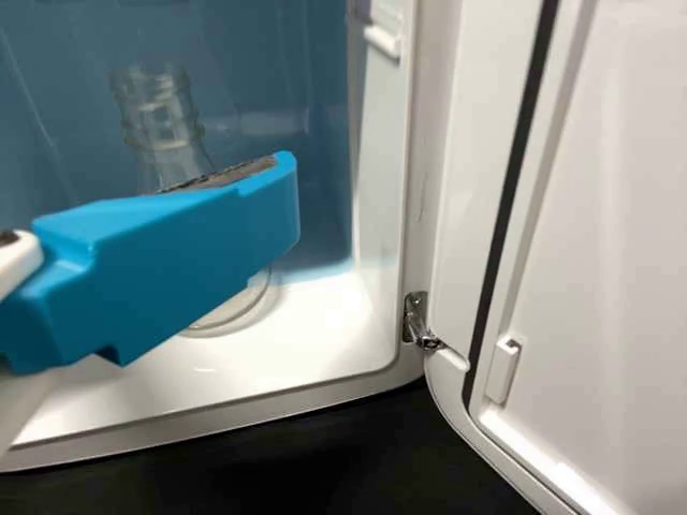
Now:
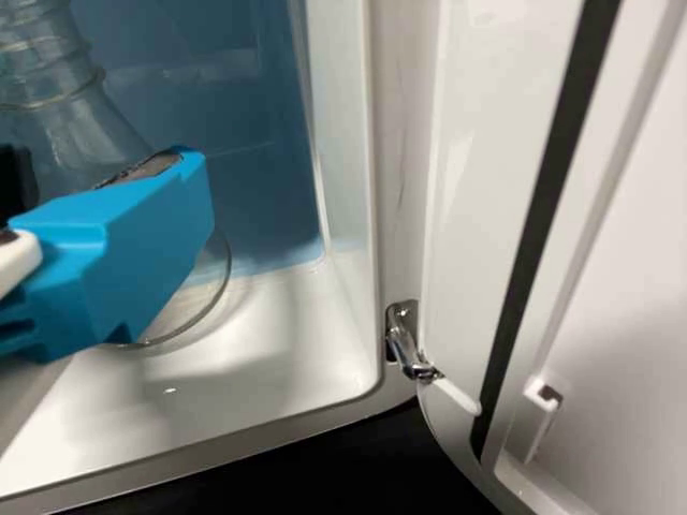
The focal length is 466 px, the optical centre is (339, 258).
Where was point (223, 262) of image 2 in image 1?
[266, 273]
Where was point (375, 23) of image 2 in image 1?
[413, 114]
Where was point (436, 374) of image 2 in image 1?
[439, 345]
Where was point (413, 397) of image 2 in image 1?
[421, 376]
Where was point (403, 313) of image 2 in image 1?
[416, 302]
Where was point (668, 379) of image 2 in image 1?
[576, 320]
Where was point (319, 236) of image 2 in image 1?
[349, 255]
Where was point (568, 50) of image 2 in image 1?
[514, 137]
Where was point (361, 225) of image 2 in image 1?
[391, 237]
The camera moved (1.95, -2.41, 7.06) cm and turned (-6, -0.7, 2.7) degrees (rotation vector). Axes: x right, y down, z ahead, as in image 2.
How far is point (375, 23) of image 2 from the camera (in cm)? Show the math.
In image 1: (413, 114)
Lens distortion: small
Without the rotation = (413, 114) rotated by (6, 0.7, -2.7) degrees = (414, 55)
Disparity in x = 414 - 375 = 39 px
Pixels from centre = 414 - 339 = 75 px
Depth = (focal length * move right - pixels from centre * move ahead) / disparity = (466 * 1.95 - 75 * 7.06) / 39 = (908.7 - 529.5) / 39 = 379.2 / 39 = 9.7 cm
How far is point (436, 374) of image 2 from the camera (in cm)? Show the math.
In image 1: (439, 345)
Lens distortion: small
Without the rotation = (439, 345) rotated by (6, 0.7, -2.7) degrees = (446, 291)
Disparity in y = 291 - 374 = -83 px
Pixels from centre = 291 - 258 = 33 px
Depth = (focal length * move down - pixels from centre * move ahead) / disparity = (466 * (-2.41) - 33 * 7.06) / (-83) = (-1123.06 - 232.98) / (-83) = -1356.04 / (-83) = 16.3 cm
